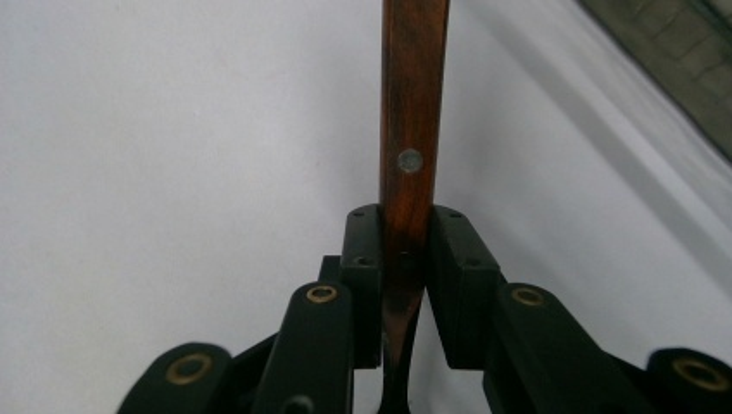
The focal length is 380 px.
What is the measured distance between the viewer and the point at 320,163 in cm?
13.5

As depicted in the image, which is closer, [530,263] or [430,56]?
[430,56]

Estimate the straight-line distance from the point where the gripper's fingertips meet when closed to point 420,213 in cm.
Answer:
3.0

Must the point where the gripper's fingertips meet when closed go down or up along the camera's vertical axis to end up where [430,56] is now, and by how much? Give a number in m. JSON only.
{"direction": "up", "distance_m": 0.037}

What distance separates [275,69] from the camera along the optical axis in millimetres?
139

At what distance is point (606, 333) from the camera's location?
0.405 feet

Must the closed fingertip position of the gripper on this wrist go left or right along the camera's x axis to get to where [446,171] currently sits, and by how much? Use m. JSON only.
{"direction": "right", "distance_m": 0.019}

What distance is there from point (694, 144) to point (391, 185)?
0.117 m

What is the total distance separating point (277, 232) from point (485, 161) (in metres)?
0.078

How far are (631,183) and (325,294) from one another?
0.382 feet

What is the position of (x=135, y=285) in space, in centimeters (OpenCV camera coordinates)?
(-8.4, 2.9, 13.6)

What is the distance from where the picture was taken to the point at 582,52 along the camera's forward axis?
0.132 meters

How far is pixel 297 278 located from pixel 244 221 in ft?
0.093

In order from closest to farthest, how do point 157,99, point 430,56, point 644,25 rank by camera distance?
1. point 430,56
2. point 644,25
3. point 157,99

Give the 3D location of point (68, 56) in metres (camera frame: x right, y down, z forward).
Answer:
(-0.116, -0.059, 0.146)

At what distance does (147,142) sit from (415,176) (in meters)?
0.112

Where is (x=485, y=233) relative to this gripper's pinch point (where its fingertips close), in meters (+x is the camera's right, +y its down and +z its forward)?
(0.033, 0.003, 0.017)

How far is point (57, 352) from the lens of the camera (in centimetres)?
13.6

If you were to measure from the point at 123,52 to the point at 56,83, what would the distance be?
0.096 ft

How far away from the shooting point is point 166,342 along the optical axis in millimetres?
134

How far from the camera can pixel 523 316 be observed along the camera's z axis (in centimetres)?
6.1

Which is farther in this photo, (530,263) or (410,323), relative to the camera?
(530,263)

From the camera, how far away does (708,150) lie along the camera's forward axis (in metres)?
0.126

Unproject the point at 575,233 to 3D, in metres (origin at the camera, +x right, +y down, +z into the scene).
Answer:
(0.071, 0.009, 0.127)

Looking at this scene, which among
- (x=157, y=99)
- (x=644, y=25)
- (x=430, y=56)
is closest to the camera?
(x=430, y=56)

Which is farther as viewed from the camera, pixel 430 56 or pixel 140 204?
pixel 140 204

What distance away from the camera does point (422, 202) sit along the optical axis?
0.270 feet
